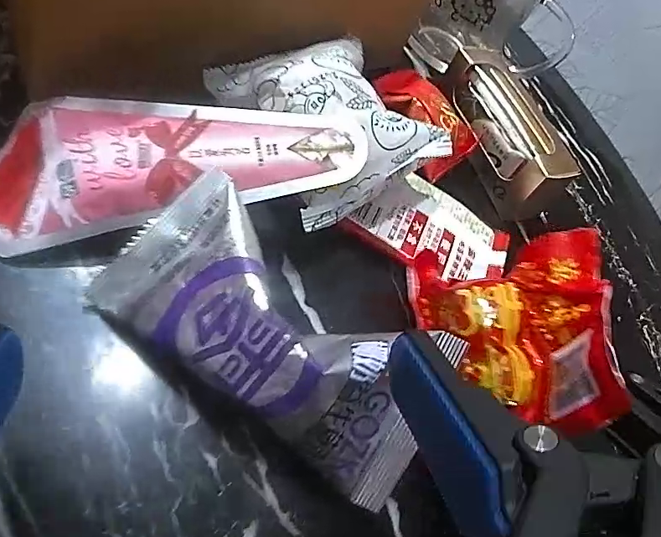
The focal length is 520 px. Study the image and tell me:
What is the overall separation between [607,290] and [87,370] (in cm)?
19.8

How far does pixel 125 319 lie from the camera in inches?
6.91

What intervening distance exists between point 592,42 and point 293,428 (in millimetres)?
756

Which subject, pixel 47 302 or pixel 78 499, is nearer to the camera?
pixel 78 499

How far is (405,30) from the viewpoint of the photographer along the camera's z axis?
0.970ft

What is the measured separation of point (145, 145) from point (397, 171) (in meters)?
0.108

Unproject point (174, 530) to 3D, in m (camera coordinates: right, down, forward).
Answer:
(-0.046, 0.091, 0.153)

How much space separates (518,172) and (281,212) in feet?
0.458

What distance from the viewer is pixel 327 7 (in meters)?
0.232

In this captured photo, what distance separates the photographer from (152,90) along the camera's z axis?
0.225 meters

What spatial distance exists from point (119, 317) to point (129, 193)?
4.7 cm

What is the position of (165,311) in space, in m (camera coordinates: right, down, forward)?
(-0.054, 0.015, 0.165)

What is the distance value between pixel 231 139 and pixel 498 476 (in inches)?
5.99

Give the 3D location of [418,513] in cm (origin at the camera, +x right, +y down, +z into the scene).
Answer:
(4.0, 9.9, 19.1)

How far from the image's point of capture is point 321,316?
21.5 cm

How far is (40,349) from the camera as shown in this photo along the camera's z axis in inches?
6.31

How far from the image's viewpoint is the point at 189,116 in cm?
18.7

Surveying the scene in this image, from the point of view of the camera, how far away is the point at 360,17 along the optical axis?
0.835 ft

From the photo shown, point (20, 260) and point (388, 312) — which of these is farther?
point (388, 312)

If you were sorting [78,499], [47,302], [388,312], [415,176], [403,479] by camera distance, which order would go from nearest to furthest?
[78,499]
[47,302]
[403,479]
[388,312]
[415,176]

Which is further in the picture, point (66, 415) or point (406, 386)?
point (66, 415)

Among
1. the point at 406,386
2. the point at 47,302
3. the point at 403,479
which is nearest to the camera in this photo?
the point at 406,386

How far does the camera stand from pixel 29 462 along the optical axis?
0.465 ft
